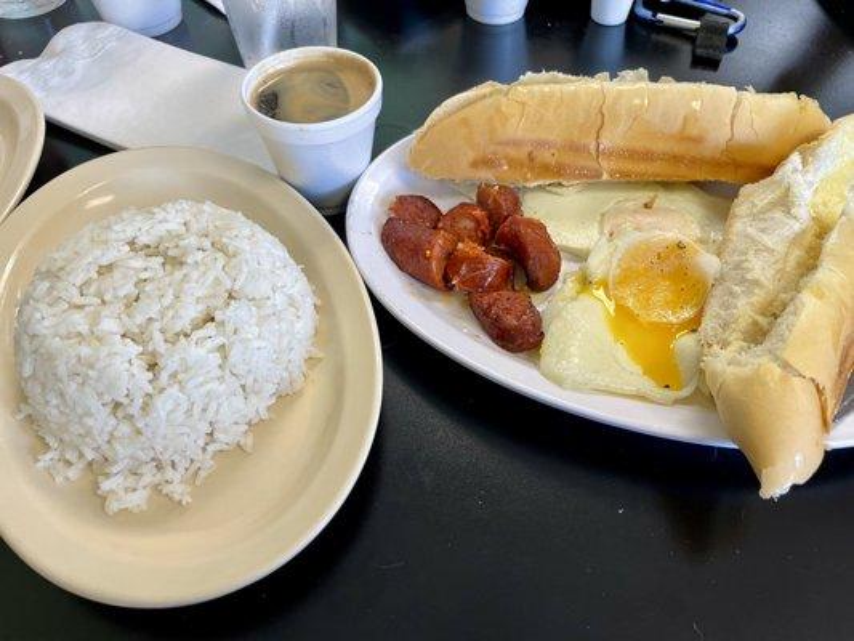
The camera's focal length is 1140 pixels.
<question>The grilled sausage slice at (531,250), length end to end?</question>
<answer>3.9 centimeters</answer>
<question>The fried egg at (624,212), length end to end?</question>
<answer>10.6 centimeters</answer>
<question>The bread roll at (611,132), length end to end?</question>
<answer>21.3 centimeters</answer>
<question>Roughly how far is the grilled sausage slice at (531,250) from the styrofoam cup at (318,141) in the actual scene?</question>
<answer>11.5 centimeters</answer>
